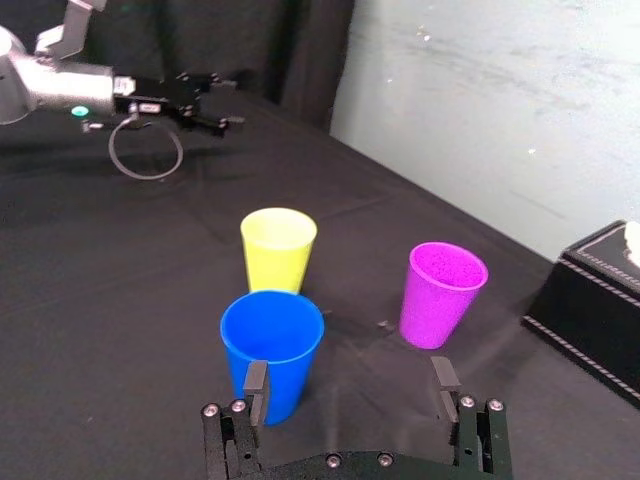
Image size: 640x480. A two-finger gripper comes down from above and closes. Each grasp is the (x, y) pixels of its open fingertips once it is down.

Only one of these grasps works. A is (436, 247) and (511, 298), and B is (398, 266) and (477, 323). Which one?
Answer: B

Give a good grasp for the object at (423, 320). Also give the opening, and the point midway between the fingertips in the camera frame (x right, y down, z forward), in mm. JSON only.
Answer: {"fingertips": [[392, 273], [486, 310]], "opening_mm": 86, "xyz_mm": [100, 39, 346]}

